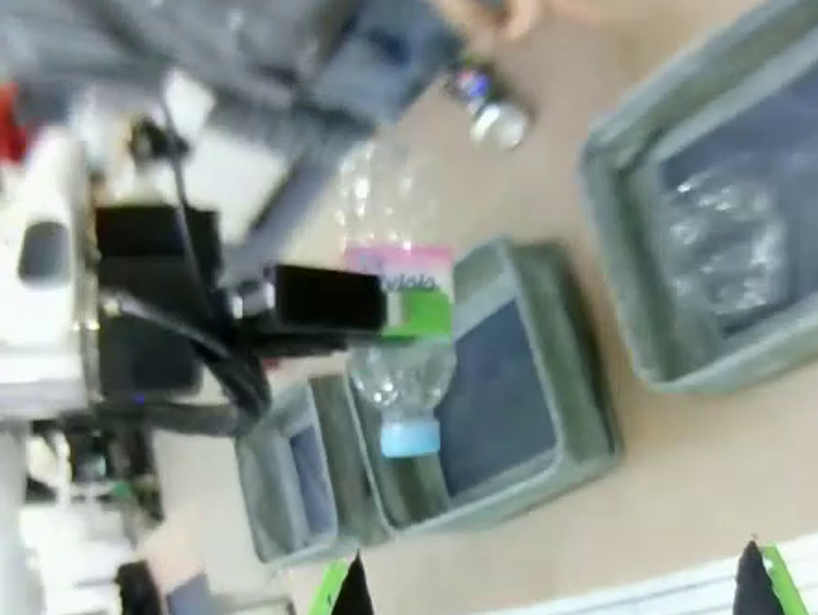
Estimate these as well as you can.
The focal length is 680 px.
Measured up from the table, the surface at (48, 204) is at 0.456 metres.
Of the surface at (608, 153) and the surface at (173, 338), the surface at (608, 153) is lower.
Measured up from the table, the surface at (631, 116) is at 0.064 metres.
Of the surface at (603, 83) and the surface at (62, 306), the surface at (62, 306) is higher.
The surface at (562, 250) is 0.000 metres above the table.
